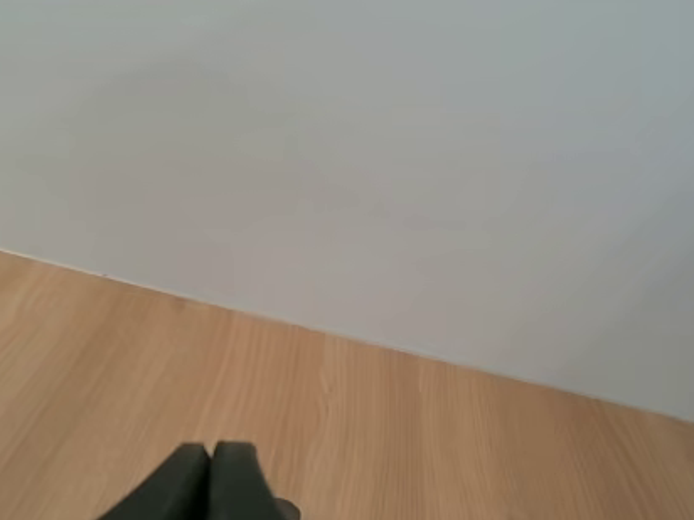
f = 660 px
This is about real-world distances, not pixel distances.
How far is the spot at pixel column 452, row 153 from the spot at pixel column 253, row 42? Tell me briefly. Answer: Roughly 16.5 cm in a straight line.
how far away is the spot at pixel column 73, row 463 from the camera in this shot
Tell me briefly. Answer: Depth: 39.0 cm.
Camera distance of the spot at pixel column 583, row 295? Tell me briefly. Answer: Close to 55.1 cm.
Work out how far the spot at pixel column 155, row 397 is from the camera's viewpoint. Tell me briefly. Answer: About 45.8 cm.
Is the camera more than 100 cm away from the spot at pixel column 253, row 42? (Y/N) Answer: N.
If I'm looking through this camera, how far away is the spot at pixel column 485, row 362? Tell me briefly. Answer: Somewhere near 58.8 cm.
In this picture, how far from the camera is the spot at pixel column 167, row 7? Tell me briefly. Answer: Around 44.9 cm.
